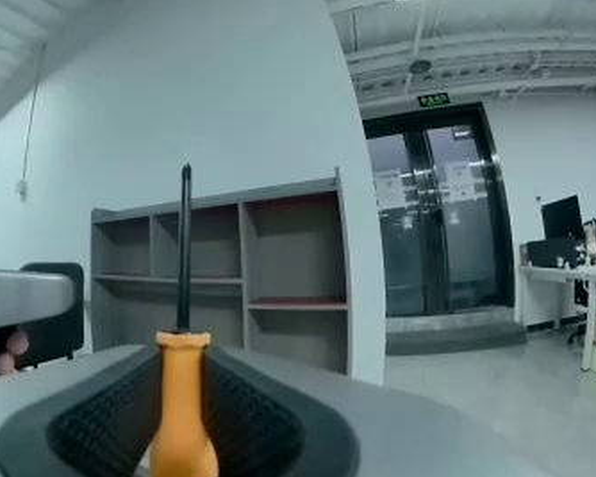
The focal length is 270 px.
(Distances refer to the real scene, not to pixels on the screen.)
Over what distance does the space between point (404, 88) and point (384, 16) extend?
0.964 metres

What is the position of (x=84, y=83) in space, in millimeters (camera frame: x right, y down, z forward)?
(-1103, -883, 1004)

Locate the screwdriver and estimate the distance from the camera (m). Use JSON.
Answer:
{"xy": [181, 447], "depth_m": 0.092}

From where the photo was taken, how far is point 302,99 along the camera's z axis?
809 mm

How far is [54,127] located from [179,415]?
179.3 centimetres

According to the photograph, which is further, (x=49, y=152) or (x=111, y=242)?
(x=49, y=152)

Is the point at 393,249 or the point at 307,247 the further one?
the point at 393,249

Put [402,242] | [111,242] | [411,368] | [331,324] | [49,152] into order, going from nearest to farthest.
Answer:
[331,324], [111,242], [49,152], [411,368], [402,242]

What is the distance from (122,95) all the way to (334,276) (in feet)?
3.854

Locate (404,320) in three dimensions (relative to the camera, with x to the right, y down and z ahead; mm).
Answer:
(1248, 926, 3216)

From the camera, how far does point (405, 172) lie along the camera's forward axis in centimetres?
333.3

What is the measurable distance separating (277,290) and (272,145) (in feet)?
1.443

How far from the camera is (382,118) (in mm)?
3378

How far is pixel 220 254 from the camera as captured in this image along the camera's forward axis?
32.67 inches

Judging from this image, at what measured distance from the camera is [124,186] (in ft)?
3.013

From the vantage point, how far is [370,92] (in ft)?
9.806

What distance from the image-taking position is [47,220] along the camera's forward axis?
102.1 cm

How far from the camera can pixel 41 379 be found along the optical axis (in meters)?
0.049
